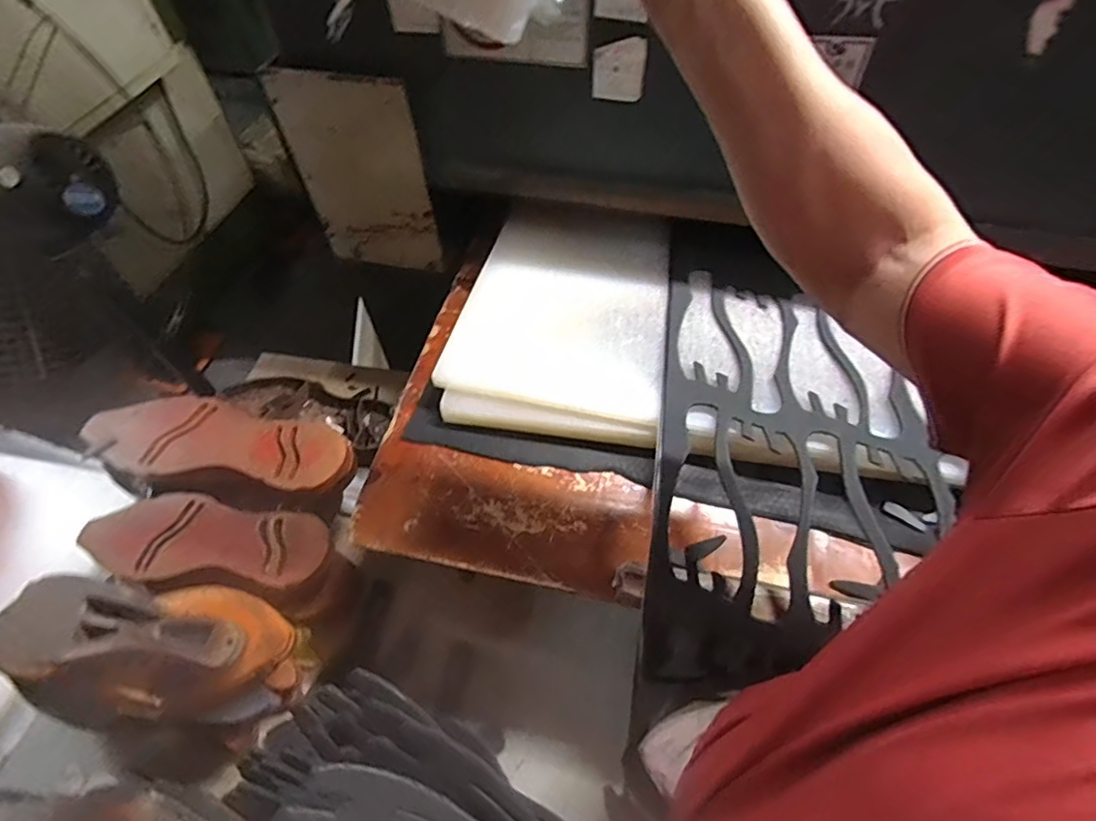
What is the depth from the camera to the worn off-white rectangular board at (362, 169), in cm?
72.8
